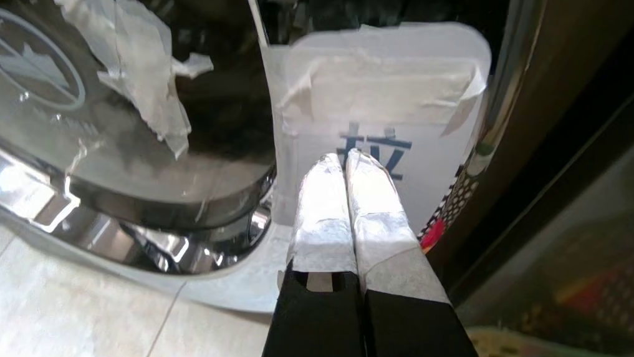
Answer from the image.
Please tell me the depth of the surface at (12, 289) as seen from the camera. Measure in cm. 67.7 centimeters.
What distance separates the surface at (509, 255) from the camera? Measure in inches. 14.4 inches.
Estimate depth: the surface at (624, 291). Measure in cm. 32.2 centimeters.
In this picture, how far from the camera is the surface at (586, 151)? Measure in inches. 10.7 inches.
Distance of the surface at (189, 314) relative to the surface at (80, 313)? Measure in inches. 7.1 inches.
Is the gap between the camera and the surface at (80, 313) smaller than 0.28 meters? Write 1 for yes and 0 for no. 0
